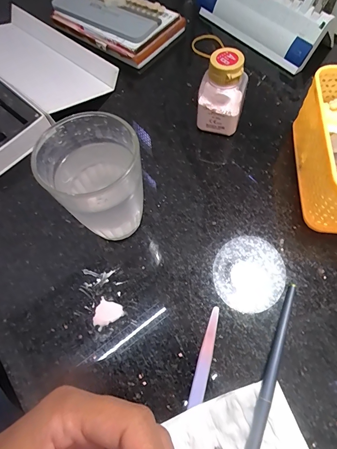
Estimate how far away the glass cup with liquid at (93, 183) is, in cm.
22.2
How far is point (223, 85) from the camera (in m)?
0.254
